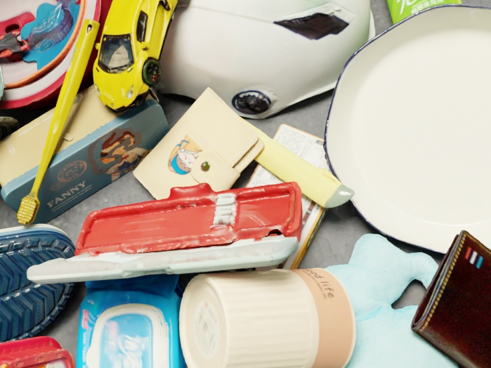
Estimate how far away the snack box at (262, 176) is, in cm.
56.8
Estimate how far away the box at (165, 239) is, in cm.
49.7
